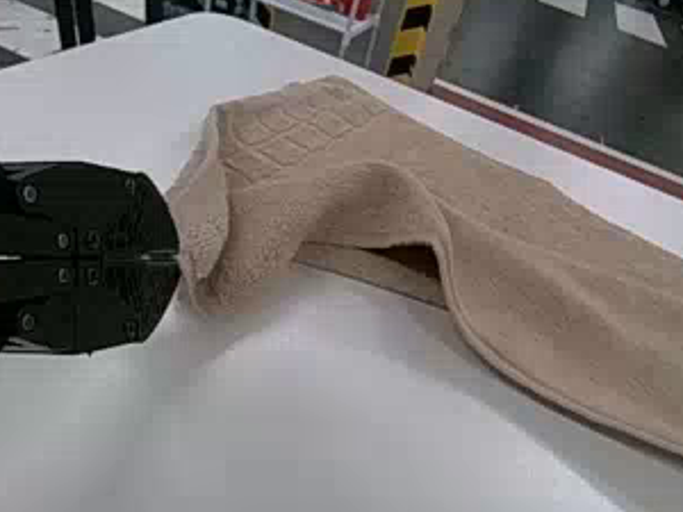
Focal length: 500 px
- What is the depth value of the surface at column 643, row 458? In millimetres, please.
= 231
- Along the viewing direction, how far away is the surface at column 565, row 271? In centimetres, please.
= 29.4
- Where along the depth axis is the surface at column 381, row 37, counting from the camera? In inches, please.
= 75.7
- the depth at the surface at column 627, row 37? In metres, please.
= 5.303
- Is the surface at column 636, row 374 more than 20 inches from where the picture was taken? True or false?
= False.
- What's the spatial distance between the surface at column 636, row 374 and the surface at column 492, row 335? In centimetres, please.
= 7.7
